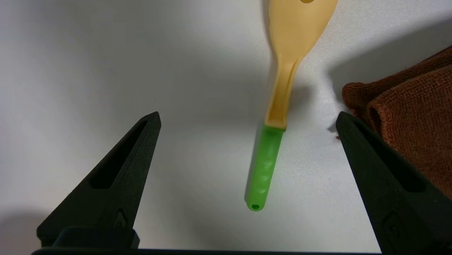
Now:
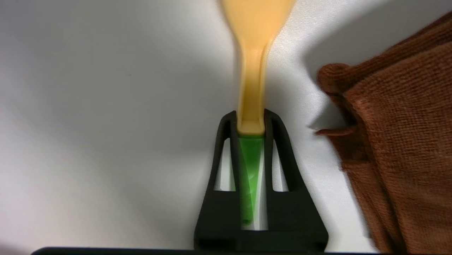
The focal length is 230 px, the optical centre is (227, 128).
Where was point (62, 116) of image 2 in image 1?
[141, 111]
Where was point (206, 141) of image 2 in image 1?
[252, 139]
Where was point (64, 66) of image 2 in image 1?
[152, 73]
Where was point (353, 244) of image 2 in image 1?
[371, 245]
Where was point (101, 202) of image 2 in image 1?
[154, 188]
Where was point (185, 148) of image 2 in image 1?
[234, 145]
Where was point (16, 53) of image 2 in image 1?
[120, 62]
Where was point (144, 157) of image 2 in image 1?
[199, 150]
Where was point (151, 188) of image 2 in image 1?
[199, 179]
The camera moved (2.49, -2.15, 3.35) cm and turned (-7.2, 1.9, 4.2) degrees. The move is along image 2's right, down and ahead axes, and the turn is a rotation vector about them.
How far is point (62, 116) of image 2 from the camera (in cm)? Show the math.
In image 1: (141, 111)
Lens distortion: small
Corrected for the turn = (141, 111) rotated by (7.2, -1.9, -4.2) degrees = (129, 88)
Disparity in x = 129 − 62 = 67 px
Pixels from centre = 129 − 227 = -98 px
Depth = (focal length × move right − pixels from centre × move ahead) ÷ disparity = (230 × 2.49 − (-98) × 3.35) ÷ 67 = (572.7 − (-328.3)) ÷ 67 = 901 ÷ 67 = 13.4 cm
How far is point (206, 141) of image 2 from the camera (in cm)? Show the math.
In image 1: (252, 139)
Lens distortion: small
Corrected for the turn = (252, 139) rotated by (7.2, -1.9, -4.2) degrees = (244, 109)
Disparity in x = 244 − 206 = 38 px
Pixels from centre = 244 − 227 = 17 px
Depth = (focal length × move right − pixels from centre × move ahead) ÷ disparity = (230 × 2.49 − 17 × 3.35) ÷ 38 = (572.7 − 56.95) ÷ 38 = 515.75 ÷ 38 = 13.6 cm
